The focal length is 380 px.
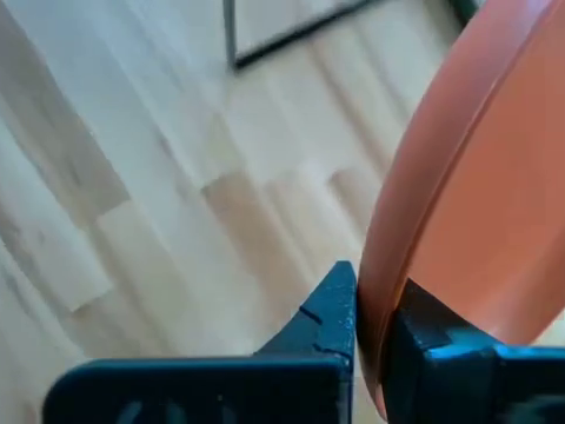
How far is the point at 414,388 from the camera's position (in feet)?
0.208

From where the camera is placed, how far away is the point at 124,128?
29.9 centimetres

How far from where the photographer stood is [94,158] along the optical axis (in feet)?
0.972

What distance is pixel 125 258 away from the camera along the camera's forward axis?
0.978ft

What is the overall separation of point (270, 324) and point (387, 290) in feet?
0.821

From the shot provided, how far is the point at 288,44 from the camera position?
12.41 inches

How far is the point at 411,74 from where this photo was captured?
32.9cm

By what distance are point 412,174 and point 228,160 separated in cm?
24.7

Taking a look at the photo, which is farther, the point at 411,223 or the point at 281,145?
the point at 281,145

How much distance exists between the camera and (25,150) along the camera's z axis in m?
0.291

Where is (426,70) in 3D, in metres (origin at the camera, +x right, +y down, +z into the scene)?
(0.130, -0.128, 0.332)

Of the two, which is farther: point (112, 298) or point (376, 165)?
point (376, 165)

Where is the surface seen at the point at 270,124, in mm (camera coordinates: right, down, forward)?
(-9, -71, 313)

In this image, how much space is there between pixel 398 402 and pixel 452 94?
6.0 cm

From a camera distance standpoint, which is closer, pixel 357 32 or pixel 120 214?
pixel 120 214

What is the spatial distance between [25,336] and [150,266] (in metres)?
0.094

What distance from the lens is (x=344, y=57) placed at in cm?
32.2
